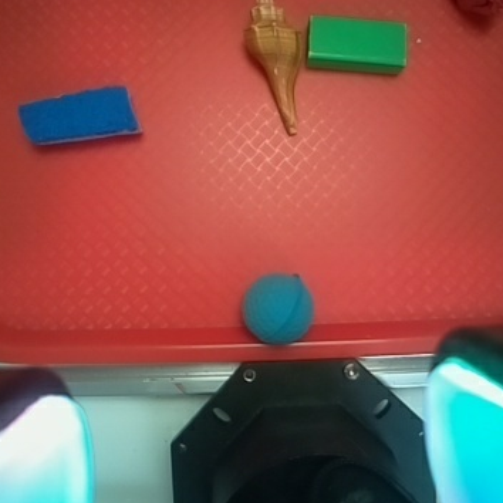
[request] Tell me how wide the sponge @ (81, 117) is. (in cm) Just the number.
[reply] 2.9
[request] Please, the length of the sponge @ (81, 117)? (in cm) Just the number.
[reply] 6.8
[request] Tell me the distance from the camera to the sponge @ (81, 117). (in cm) Just the number.
[reply] 27.0
